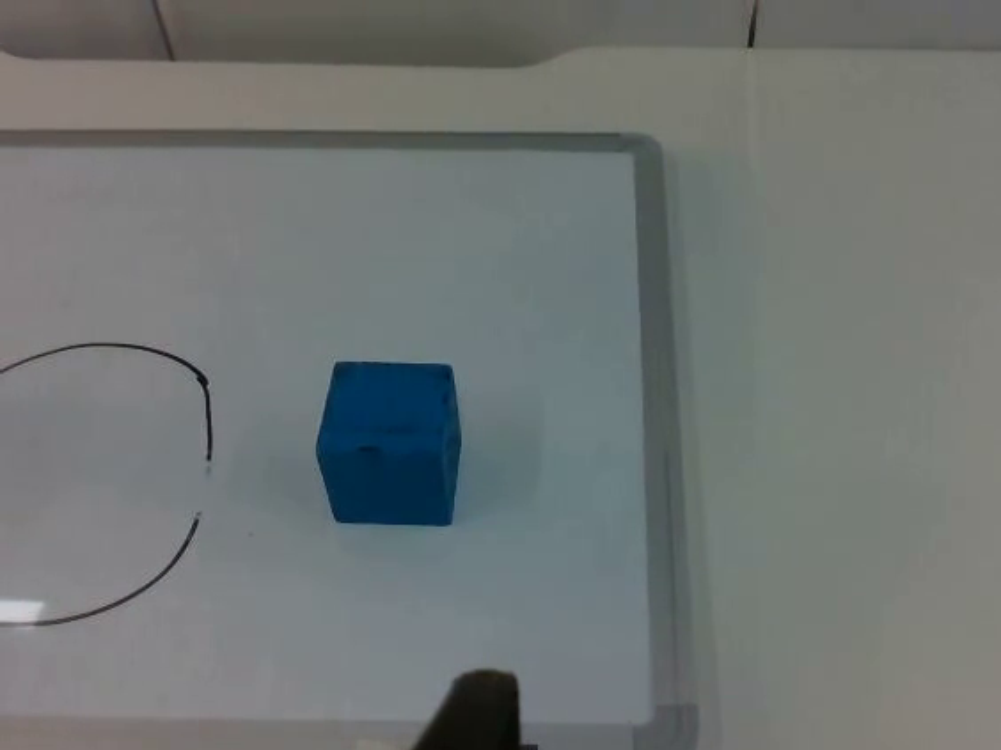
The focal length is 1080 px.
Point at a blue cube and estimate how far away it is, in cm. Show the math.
Pixel: (391, 444)
Edges: (386, 523), (391, 363)
Size in pixels = sqrt((391 - 386)^2 + (523 - 363)^2) = 160 px
Real size: about 6.7 cm
Depth = focal length * real size / size in pixels = 1080 * 6.7 / 160 = 45.2 cm
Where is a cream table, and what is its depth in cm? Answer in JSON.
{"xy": [888, 444], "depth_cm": 49.0}
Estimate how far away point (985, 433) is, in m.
0.49
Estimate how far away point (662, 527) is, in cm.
45.9
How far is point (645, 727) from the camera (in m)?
0.40
